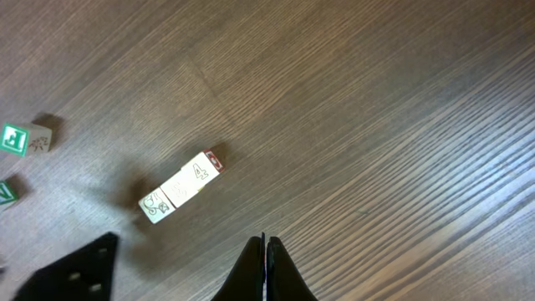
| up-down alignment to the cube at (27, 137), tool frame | 4 cm down. |
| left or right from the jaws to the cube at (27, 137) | Left. |
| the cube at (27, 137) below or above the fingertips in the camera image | Above. |
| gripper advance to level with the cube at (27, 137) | 19 cm. |
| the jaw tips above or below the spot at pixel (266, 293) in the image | Above. |
